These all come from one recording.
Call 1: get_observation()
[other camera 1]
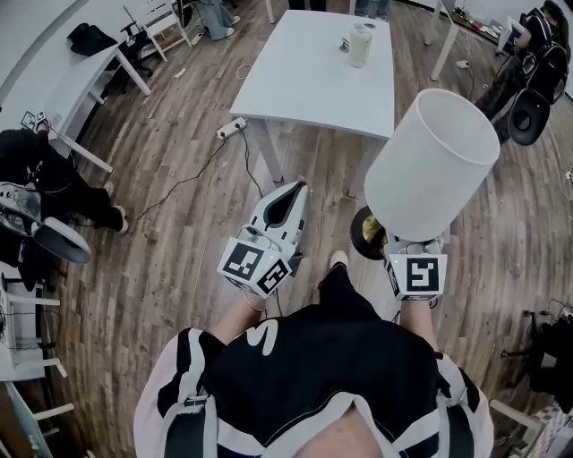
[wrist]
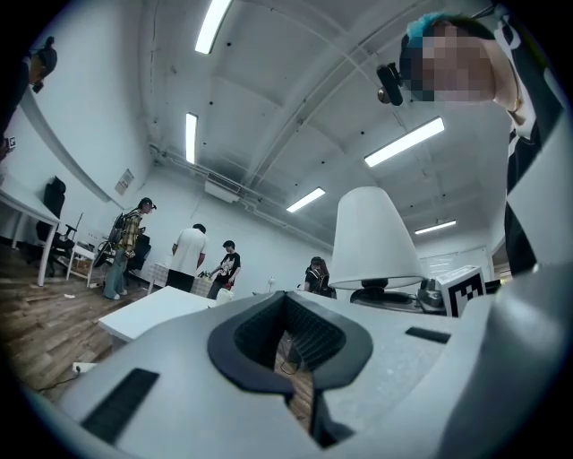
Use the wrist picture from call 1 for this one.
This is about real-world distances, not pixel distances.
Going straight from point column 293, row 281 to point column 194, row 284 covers 10.3 ft.
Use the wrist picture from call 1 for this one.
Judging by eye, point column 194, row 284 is 5.7 ft from the camera.
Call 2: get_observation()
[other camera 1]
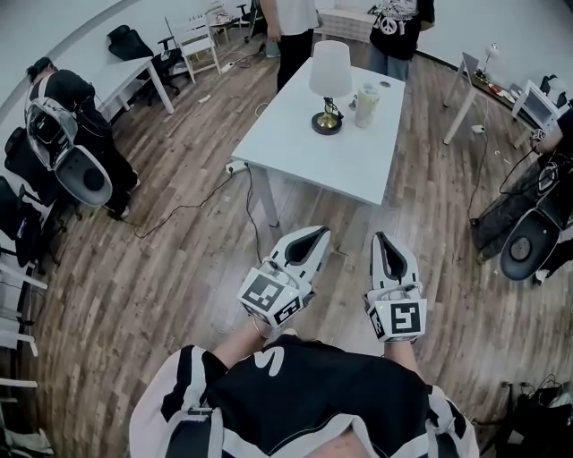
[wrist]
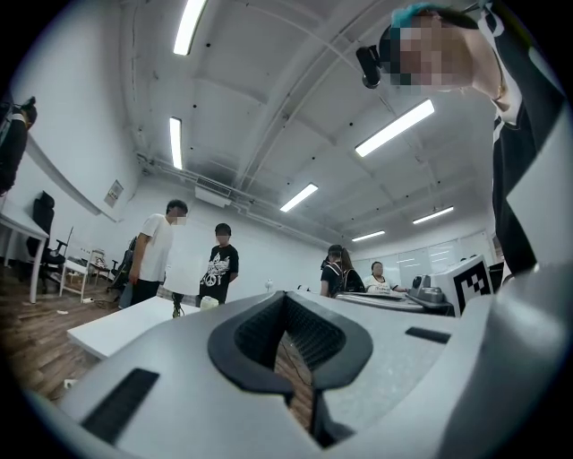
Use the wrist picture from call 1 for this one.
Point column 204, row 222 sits 10.7 ft from the camera.
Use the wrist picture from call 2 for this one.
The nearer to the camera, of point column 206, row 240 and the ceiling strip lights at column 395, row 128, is the ceiling strip lights at column 395, row 128.
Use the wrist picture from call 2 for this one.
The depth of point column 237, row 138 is 7.3 ft.
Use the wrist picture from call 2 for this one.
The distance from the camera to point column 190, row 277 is 1.5 ft.
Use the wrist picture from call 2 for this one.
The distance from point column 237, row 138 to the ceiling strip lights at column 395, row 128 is 8.3 ft.
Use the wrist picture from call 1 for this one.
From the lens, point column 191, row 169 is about 9.2 ft away.
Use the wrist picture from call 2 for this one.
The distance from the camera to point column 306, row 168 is 9.6 ft.
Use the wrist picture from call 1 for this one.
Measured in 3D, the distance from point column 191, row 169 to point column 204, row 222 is 4.7 ft.
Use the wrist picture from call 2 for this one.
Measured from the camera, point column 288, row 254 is 14.1 ft away.
